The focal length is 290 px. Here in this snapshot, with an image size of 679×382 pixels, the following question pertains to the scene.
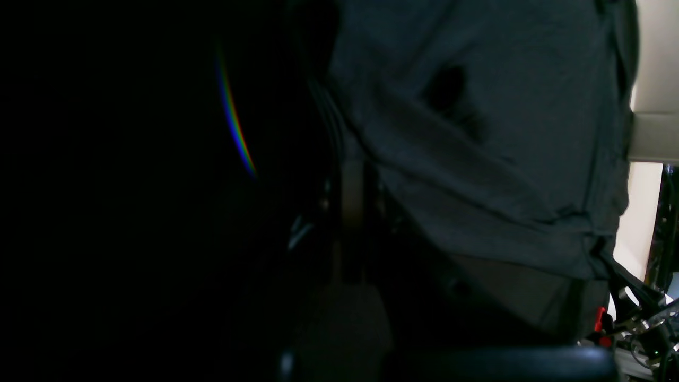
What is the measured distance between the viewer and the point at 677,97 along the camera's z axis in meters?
0.57

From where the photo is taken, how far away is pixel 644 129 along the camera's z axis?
2.009 ft

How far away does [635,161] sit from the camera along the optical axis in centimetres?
63.6

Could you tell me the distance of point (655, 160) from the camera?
0.60 metres
